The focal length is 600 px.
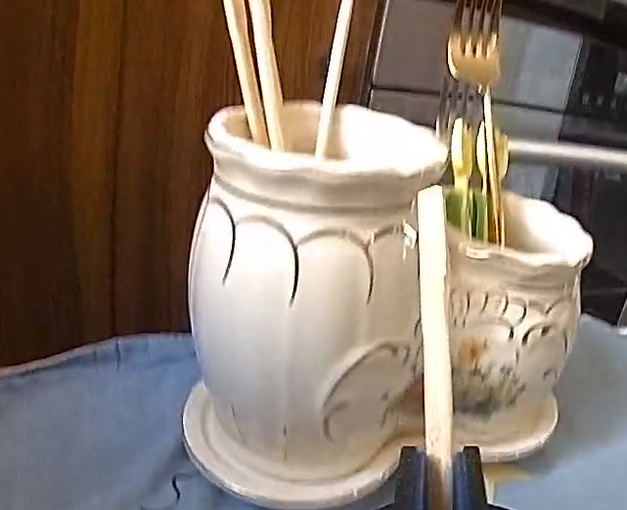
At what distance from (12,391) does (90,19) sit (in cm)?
23.7

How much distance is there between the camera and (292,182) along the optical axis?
0.18 meters

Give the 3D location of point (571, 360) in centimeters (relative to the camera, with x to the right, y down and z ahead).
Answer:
(16.8, 6.8, 36.3)

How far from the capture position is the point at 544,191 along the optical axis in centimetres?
55.4

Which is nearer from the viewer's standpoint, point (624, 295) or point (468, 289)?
point (468, 289)

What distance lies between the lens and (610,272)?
64.1 centimetres

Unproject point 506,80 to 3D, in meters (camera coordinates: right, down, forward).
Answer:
(0.160, -0.154, 0.486)

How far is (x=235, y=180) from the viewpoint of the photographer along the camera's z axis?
0.19 m

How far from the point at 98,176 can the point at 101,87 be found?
6.3 centimetres

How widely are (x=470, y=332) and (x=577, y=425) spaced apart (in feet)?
0.44

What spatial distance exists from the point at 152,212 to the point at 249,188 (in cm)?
27.2

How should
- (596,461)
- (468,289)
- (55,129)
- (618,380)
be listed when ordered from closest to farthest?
(468,289), (596,461), (618,380), (55,129)

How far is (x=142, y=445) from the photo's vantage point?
25.4 centimetres

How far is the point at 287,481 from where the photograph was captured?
229 millimetres

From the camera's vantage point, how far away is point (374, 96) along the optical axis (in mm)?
456

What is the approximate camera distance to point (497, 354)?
227mm

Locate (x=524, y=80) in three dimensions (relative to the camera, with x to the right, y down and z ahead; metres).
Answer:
(0.179, -0.157, 0.492)

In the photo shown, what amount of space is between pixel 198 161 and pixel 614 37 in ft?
1.62

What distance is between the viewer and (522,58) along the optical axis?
482 mm

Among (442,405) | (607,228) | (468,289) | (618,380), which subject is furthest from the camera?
(607,228)

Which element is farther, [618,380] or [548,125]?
[548,125]

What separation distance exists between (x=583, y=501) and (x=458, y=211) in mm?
153

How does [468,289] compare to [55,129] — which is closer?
[468,289]
